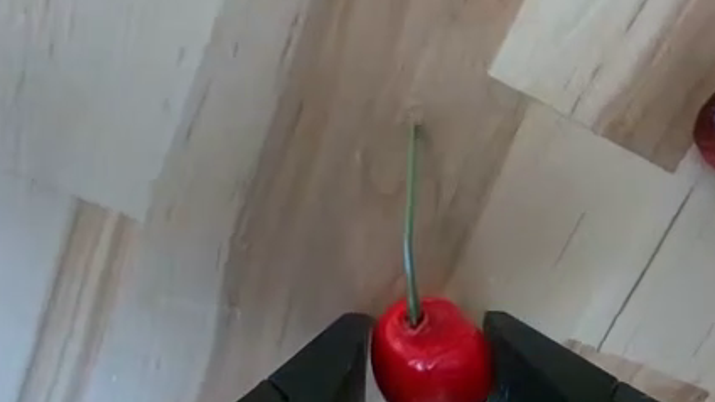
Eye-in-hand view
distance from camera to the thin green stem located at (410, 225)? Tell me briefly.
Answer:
It's 100 mm away.
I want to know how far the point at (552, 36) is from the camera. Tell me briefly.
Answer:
I'd say 93 mm.
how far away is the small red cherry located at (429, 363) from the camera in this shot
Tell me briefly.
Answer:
Roughly 91 mm from the viewpoint.
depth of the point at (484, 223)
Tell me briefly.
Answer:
Estimated at 102 mm.
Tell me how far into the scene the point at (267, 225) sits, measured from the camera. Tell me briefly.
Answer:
98 mm from the camera.
